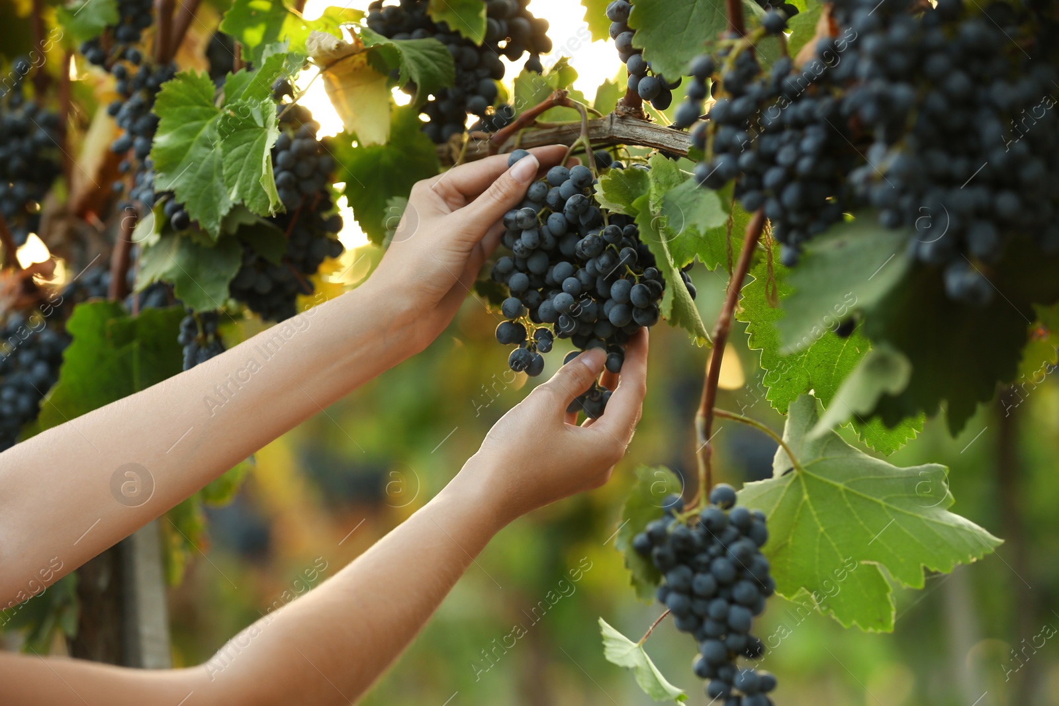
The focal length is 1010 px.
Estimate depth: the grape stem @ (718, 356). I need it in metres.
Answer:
0.557 m
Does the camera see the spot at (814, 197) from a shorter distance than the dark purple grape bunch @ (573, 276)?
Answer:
Yes
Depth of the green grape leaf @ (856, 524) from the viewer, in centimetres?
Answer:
62.7 cm
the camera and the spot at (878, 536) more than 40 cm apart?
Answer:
Yes
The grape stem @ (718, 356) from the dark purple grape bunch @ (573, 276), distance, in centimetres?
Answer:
11.3 cm
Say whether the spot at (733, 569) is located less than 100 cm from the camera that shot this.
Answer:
Yes
